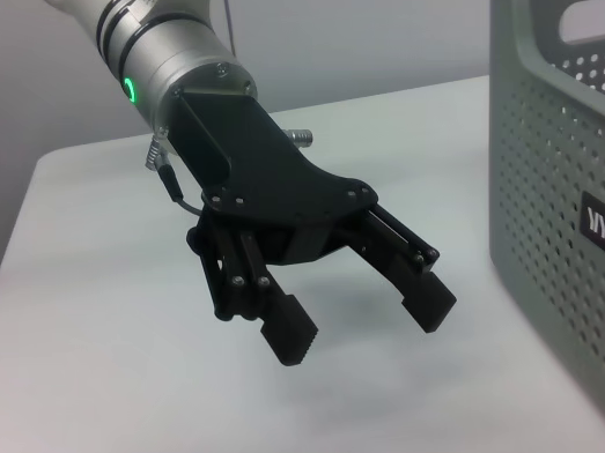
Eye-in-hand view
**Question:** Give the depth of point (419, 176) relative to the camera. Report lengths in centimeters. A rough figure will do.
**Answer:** 59 cm

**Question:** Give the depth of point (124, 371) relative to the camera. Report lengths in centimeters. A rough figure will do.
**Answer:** 42 cm

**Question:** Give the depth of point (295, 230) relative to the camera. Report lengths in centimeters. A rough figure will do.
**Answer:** 31 cm

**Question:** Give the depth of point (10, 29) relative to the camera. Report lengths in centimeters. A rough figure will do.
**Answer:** 75 cm

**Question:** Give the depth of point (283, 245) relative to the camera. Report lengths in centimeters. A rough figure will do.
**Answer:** 31 cm

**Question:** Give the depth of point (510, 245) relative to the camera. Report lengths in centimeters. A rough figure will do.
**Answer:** 43 cm

